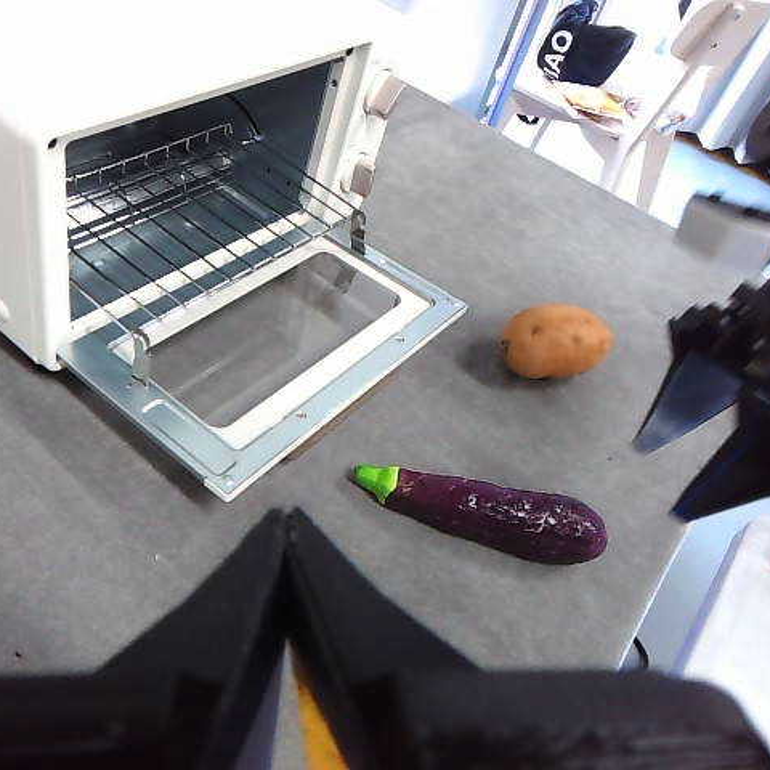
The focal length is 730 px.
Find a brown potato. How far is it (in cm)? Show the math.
Location: (557, 340)
Opposite edges: (499, 341), (611, 341)
Apparent size = 611 - 499 = 112 px
Actual size ~ 9.0 cm
Distance = focal length * actual size / apparent size = 730 * 9.0 / 112 = 58.7 cm
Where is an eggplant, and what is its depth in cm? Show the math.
Location: (482, 514)
Opposite edges: (372, 497), (607, 539)
Apparent size = sqrt((607 - 372)**2 + (539 - 497)**2) = 239 px
Actual size ~ 15.3 cm
Distance = focal length * actual size / apparent size = 730 * 15.3 / 239 = 46.7 cm
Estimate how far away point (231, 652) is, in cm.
8.2
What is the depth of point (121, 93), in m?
0.40
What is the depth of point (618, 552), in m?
0.51
